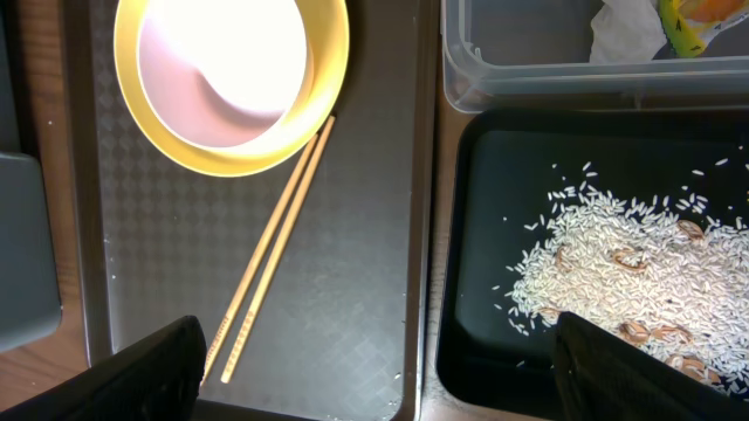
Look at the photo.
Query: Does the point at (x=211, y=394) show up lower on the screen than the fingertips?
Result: Yes.
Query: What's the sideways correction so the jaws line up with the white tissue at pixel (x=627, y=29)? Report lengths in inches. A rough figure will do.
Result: Maybe 6 inches to the right.
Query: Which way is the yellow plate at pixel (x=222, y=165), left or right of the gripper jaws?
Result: Should be left.
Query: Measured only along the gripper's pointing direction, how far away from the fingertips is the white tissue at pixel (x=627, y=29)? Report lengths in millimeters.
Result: It's 159 millimeters.
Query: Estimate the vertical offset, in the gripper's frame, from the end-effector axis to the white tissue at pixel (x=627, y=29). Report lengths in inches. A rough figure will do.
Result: Move 3 inches up.
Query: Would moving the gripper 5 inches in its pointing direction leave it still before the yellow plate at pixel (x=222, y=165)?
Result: yes
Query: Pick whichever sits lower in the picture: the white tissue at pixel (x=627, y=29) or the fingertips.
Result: In the picture, the fingertips appear lower than the white tissue at pixel (x=627, y=29).
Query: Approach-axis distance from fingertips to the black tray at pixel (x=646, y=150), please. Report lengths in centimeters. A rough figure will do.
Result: Roughly 16 centimeters.
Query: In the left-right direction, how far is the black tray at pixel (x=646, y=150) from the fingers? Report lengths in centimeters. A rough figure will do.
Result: From here, 17 centimeters to the right.
